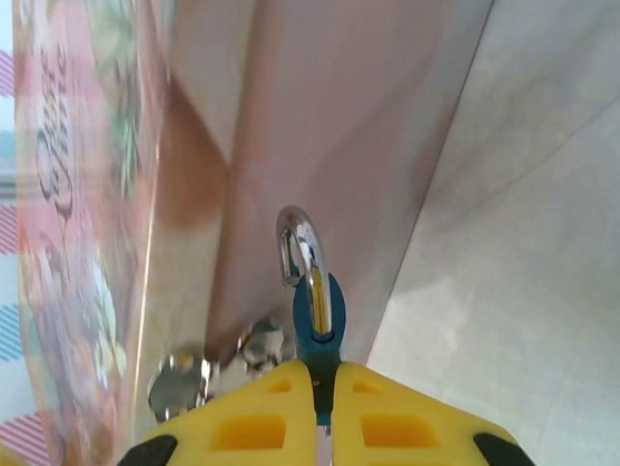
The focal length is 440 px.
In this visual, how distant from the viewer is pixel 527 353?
0.377ft

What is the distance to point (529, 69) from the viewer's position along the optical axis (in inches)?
4.25

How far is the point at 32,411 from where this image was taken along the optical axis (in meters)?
0.683

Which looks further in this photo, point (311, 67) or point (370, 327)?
point (370, 327)

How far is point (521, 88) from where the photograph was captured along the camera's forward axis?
11.0 cm

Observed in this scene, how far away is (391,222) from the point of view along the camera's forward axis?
0.127 metres

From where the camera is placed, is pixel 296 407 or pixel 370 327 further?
pixel 370 327

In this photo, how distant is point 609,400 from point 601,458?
0.58 inches

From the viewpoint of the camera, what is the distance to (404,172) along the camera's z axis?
0.388ft

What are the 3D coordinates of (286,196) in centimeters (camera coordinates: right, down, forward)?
(-0.5, -0.7, 8.9)

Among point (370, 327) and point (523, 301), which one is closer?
point (523, 301)

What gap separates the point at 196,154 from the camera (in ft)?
0.238

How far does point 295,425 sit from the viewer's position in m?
0.067

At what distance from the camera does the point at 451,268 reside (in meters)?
0.130

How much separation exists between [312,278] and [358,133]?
0.034m

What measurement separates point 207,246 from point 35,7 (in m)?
0.113

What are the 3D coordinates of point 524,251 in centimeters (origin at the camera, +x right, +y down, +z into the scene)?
(5.6, 0.5, 11.3)

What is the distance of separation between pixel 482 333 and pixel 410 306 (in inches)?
1.01

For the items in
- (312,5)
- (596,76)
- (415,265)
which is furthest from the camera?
(415,265)

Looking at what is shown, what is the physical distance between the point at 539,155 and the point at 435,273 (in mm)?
46

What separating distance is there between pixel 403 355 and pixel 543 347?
0.047 m

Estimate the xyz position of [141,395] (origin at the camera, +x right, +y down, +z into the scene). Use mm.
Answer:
(-36, 34, 94)

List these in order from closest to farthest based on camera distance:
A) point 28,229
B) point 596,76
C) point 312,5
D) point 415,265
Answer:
1. point 312,5
2. point 596,76
3. point 415,265
4. point 28,229
